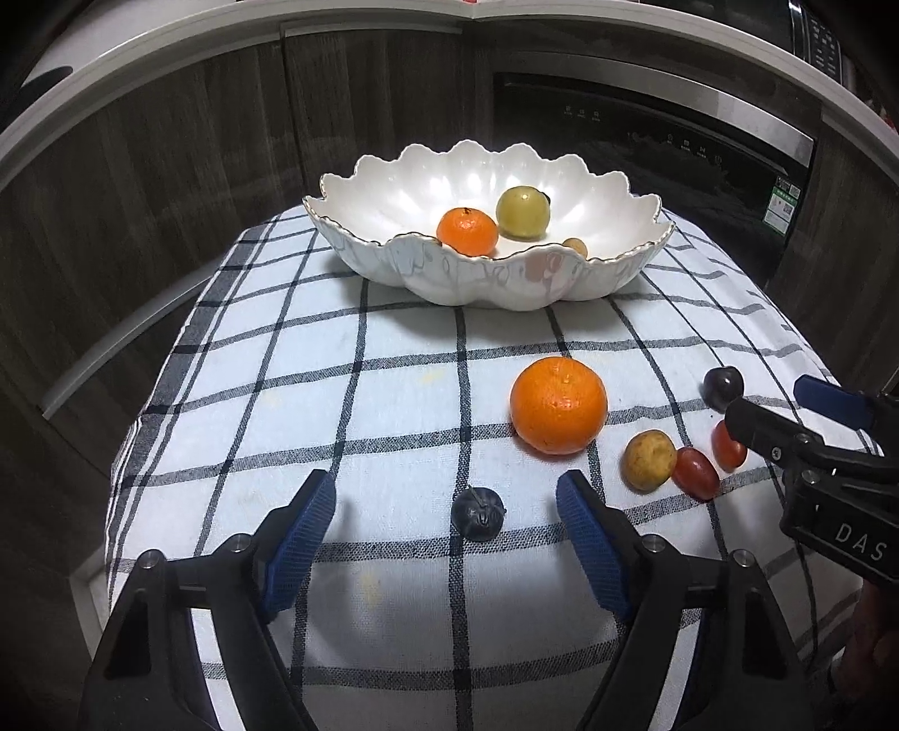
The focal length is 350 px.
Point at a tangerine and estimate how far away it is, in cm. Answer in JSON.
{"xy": [557, 402], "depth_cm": 13.5}
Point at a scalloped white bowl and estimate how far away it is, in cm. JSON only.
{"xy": [379, 216], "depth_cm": 29.2}
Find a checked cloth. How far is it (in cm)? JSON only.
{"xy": [298, 366], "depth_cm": 19.3}
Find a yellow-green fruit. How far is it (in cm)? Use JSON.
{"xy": [522, 209], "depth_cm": 25.5}
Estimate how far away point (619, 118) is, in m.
0.385
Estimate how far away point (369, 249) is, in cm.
17.2
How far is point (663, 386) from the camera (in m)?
0.177
